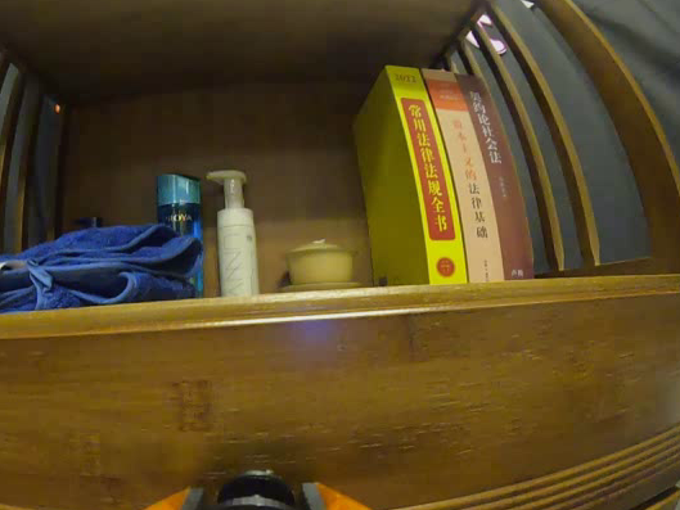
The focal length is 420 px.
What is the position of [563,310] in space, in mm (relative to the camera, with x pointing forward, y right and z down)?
(171, 103, 23)

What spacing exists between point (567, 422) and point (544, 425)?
1.6cm

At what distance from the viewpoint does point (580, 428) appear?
16.6 centimetres

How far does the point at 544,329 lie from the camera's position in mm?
168

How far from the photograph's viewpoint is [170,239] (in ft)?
1.138

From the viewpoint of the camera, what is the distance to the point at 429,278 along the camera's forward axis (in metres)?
0.377

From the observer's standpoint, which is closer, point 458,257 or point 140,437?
point 140,437

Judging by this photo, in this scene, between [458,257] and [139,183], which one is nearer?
[458,257]

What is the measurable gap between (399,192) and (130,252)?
10.66 inches

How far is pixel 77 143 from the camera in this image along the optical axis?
512 mm

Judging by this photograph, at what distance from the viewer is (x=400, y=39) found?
49.8 cm

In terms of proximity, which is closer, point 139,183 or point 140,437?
point 140,437

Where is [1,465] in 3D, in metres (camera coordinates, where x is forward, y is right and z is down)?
(0.117, -0.145, 0.101)

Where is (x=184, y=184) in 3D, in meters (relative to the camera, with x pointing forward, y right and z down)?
(0.474, -0.180, -0.102)

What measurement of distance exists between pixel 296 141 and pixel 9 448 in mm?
537

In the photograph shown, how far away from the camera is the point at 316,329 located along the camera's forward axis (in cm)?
15.2

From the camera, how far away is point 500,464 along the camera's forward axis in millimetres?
155

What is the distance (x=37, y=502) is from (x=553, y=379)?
241 millimetres

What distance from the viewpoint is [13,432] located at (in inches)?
4.79

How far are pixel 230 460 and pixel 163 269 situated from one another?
205 mm

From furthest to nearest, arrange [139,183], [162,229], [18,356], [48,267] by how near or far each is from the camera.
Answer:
[139,183]
[162,229]
[48,267]
[18,356]

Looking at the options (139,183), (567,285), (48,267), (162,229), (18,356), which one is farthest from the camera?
(139,183)

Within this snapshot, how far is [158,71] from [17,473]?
56.5 centimetres
